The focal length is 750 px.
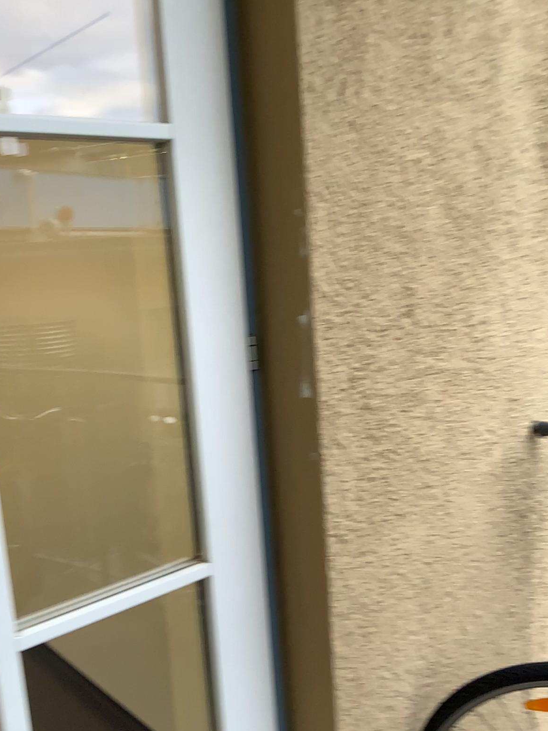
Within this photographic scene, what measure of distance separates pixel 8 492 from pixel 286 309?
2000 millimetres

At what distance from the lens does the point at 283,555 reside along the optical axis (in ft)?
4.86

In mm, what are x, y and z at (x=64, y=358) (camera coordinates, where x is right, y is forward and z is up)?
(-675, 2427, 22)

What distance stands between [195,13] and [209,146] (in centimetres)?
22

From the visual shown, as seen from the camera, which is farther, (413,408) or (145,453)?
(145,453)

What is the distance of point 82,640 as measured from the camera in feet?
8.77

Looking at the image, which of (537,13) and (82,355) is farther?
(82,355)

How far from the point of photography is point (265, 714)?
60.2 inches

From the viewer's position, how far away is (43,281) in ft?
8.07

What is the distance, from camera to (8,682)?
116cm

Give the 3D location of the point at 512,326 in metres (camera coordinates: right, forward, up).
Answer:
(0.55, 1.74, 0.09)

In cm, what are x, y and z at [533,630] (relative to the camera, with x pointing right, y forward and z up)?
(67, 193, -69)

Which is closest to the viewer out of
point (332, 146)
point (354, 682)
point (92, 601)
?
point (92, 601)

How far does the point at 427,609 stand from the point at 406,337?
60 cm

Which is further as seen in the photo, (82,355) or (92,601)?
(82,355)

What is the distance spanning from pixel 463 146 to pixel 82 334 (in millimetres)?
1273

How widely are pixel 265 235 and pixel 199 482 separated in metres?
0.47

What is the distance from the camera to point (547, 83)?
1762mm

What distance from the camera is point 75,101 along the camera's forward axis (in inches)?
81.9

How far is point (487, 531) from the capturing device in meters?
1.75

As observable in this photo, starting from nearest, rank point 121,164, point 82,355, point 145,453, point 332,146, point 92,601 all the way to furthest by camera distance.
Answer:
point 92,601
point 332,146
point 121,164
point 145,453
point 82,355

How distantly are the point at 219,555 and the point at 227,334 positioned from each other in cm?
42

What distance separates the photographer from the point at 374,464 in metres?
1.47
